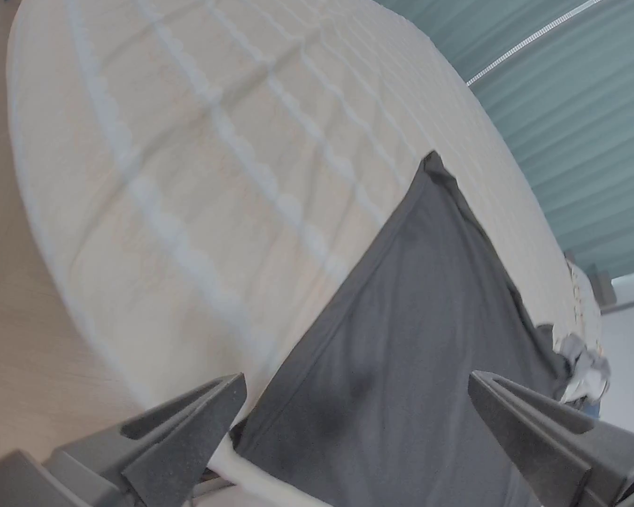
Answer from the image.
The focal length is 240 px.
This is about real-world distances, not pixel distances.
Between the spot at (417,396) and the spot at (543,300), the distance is 0.569 m.
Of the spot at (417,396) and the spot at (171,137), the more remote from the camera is the spot at (417,396).
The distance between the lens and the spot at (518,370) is 0.274 m.
